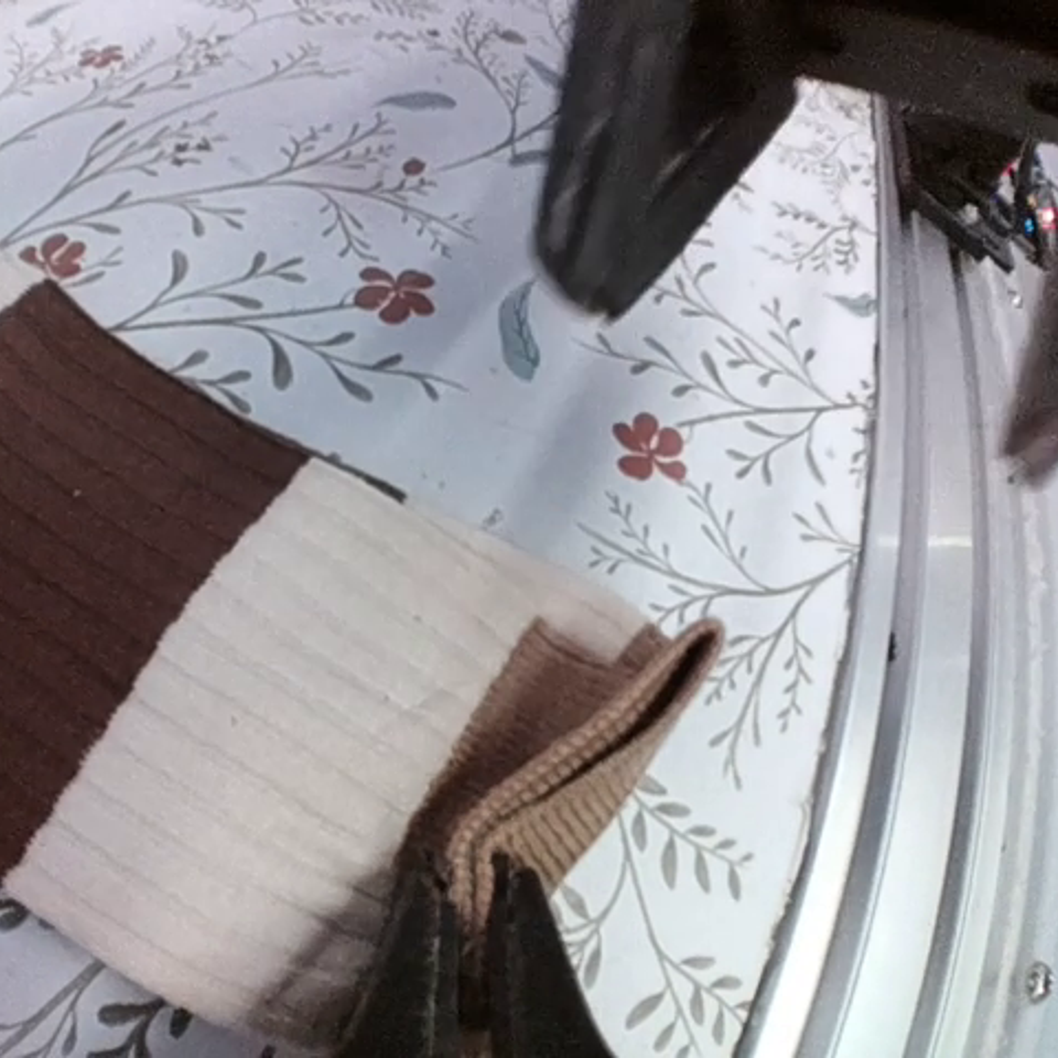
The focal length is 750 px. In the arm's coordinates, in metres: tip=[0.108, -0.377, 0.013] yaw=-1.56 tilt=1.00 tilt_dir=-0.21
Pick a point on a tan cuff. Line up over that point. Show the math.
Tan cuff: at (578, 739)
Where the gripper would land: (455, 899)
Gap right in the picture ~ 0.009 m
Gap up in the picture ~ 0.020 m
Picture right, in the arm's axes = (cos(yaw), sin(yaw)) = (cos(-1.56), sin(-1.56)) = (0.011, -1.000)
Picture up, in the arm's axes = (-sin(yaw), cos(yaw)) = (1.000, 0.011)
Move = gap right * picture right + gap up * picture up = 0.009 * (0.011, -1.000) + 0.020 * (1.000, 0.011) = (0.020, -0.009) m
Target = tip + move = (0.108, -0.377) + (0.020, -0.009) = (0.128, -0.386) m
Distance to move = sqrt(0.020**2 + (-0.009)**2) = 0.022 m
Already lined up (within 0.02 m)? 0.022 >= 0.02, so no
